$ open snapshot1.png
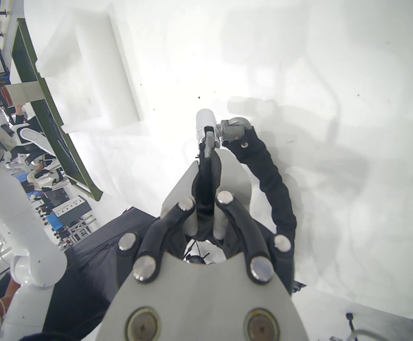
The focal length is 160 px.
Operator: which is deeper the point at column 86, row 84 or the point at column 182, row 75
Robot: the point at column 86, row 84
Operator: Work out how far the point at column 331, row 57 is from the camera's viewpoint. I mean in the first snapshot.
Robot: 10.9 cm
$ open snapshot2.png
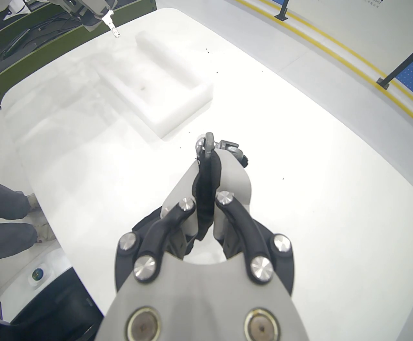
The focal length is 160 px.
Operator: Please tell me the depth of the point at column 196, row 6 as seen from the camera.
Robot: 194.8 cm
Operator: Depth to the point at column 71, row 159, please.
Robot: 30.1 cm
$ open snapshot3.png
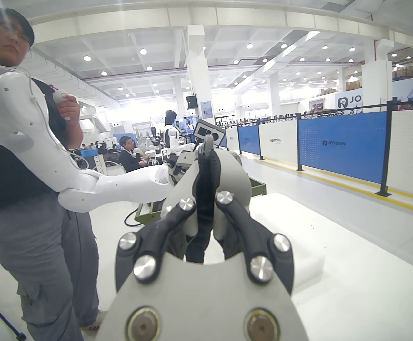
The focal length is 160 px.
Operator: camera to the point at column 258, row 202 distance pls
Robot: 69.3 cm
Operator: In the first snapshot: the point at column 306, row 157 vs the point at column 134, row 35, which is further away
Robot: the point at column 134, row 35
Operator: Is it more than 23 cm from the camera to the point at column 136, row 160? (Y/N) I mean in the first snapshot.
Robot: Y
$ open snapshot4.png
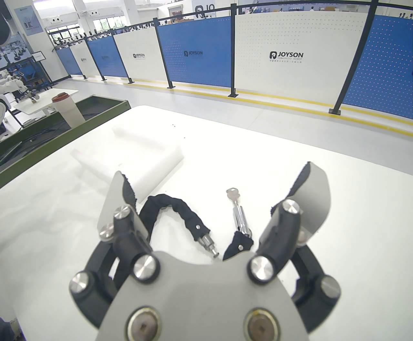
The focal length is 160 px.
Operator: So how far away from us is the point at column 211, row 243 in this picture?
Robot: 24.5 cm
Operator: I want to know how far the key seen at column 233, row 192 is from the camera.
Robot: 31.2 cm
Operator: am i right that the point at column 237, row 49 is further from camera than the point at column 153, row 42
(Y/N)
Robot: N
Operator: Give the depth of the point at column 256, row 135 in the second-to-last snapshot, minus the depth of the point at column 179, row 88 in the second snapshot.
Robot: 384.6 cm
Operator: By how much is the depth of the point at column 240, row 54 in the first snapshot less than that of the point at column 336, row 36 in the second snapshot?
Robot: 150.7 cm
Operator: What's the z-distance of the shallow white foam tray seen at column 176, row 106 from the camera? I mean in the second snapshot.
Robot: 29.4 cm
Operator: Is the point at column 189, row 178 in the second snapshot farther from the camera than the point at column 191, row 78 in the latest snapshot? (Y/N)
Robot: N
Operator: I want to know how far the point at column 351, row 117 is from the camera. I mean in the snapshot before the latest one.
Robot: 205.2 cm
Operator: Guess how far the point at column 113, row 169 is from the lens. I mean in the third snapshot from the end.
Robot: 29.7 cm
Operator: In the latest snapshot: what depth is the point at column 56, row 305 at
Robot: 20.1 cm
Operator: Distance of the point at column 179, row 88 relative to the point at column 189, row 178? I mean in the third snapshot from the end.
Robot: 31.9 cm
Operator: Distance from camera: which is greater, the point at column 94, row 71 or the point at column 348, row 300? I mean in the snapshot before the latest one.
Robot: the point at column 94, row 71
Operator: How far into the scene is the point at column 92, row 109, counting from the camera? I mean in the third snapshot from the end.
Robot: 34.3 cm
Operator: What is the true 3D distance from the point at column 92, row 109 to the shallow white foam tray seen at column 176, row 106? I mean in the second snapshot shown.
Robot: 21.1 cm
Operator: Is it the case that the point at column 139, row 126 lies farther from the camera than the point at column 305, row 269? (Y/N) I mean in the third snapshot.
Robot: Y
